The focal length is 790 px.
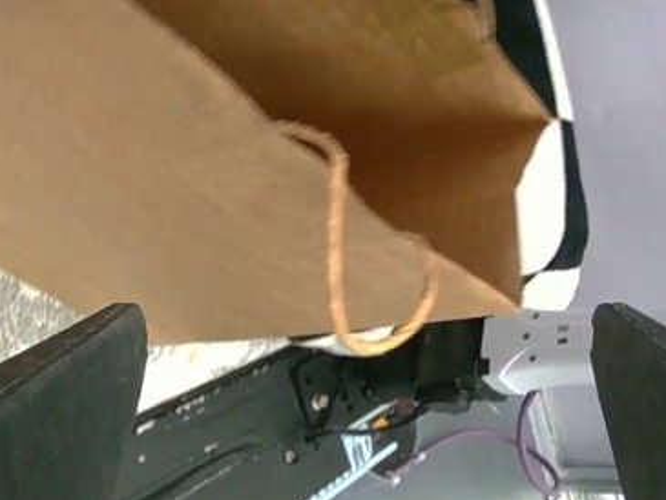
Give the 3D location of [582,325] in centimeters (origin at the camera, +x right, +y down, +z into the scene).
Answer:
(18.8, 5.6, 57.9)

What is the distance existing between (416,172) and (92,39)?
0.233 meters

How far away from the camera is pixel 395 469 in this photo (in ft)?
2.465

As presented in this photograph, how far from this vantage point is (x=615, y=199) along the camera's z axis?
863 mm

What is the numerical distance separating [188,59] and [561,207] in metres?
0.536

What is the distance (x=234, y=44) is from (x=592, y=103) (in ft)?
1.780

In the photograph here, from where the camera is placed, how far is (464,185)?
41.5cm

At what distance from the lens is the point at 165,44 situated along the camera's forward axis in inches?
9.62

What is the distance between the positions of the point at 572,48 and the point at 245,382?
0.516 meters

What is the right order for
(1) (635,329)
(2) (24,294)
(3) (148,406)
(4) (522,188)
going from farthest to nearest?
(3) (148,406) > (2) (24,294) > (4) (522,188) > (1) (635,329)

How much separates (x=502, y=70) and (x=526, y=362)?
276 millimetres

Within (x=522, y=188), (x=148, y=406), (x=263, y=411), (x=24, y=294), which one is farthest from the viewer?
(x=263, y=411)

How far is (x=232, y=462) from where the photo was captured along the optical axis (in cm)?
61.5

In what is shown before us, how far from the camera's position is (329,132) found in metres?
0.482

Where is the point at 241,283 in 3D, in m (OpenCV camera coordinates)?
(-0.045, 0.017, 0.402)

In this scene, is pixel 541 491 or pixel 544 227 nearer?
pixel 544 227

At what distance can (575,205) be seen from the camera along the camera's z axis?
2.445 feet

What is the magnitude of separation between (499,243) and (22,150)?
219mm

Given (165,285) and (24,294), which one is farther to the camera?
(24,294)

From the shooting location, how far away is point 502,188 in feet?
1.282

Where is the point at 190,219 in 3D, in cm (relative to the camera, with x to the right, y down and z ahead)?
(-6.2, -1.4, 35.3)

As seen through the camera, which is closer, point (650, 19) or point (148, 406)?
point (148, 406)

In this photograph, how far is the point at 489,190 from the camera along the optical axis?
0.398 m
